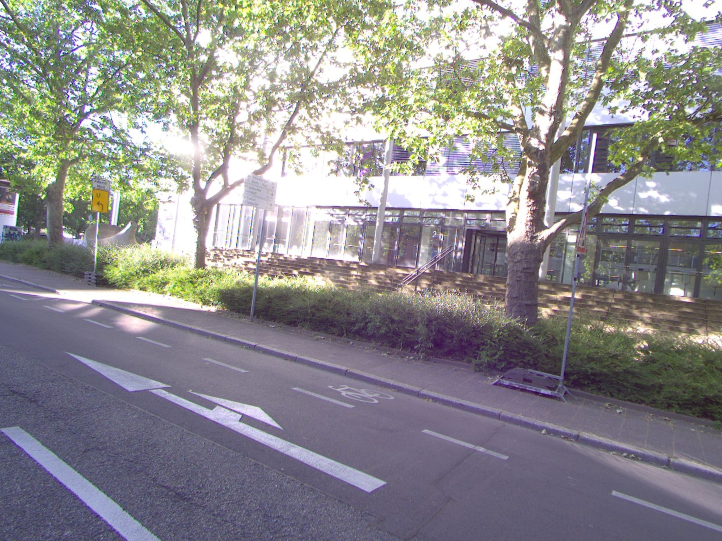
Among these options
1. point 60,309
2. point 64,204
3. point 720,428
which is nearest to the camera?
point 720,428

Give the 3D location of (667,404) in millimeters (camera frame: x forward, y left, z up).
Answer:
(6568, -4723, -1993)

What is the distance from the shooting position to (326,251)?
28.9 m

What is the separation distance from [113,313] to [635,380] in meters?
11.3

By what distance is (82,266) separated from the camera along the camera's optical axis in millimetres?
16829

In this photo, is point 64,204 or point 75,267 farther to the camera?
point 64,204

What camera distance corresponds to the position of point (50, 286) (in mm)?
14550

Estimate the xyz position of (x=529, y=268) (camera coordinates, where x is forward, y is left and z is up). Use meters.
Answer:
(8.38, -3.24, 0.03)

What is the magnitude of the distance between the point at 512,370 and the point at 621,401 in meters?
1.80

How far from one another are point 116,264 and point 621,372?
1542 centimetres

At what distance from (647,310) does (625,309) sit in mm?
680

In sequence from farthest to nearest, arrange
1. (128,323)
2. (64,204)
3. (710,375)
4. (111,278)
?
1. (64,204)
2. (111,278)
3. (128,323)
4. (710,375)

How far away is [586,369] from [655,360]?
61.1 inches

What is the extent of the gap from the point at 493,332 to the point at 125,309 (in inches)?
356

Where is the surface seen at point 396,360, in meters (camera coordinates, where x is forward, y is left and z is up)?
(8.55, -0.69, -1.69)

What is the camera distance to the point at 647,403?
22.1ft

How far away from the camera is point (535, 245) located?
840 cm

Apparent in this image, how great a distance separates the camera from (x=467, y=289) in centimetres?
1642

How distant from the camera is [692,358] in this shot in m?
7.16

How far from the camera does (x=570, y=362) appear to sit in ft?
24.3

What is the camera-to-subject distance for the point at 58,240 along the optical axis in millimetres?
20131

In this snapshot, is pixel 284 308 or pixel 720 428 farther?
pixel 284 308

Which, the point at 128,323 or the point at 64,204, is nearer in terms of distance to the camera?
the point at 128,323
